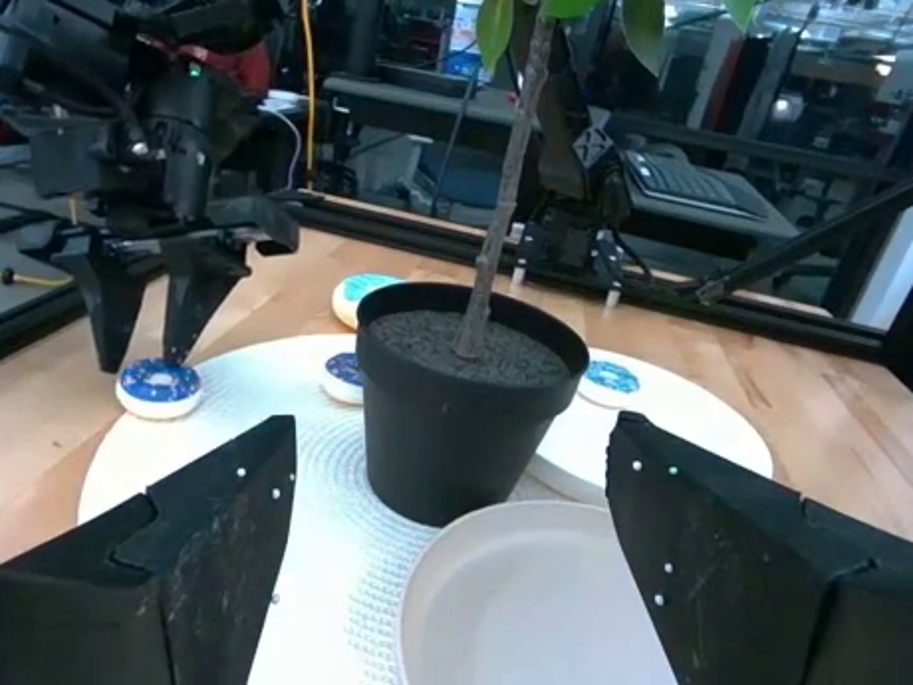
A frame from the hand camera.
Question: Which direction, left or right, aligns the end effector with the white plate at 521,612?
[A] left
[B] right
Answer: B

Question: how far is the white plate at 521,612 off the gripper line vertically in the hand cam
[A] up 16.5 centimetres
[B] down 16.5 centimetres
Answer: B

Question: How far is the white plate at 521,612 from where the picture was taken?
[A] 29.4 centimetres
[B] 17.4 centimetres
Answer: A

Question: In the direction the gripper is pointing, how far off is the matte black round pot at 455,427?
[A] 17.2 centimetres
[B] 27.9 centimetres
Answer: A

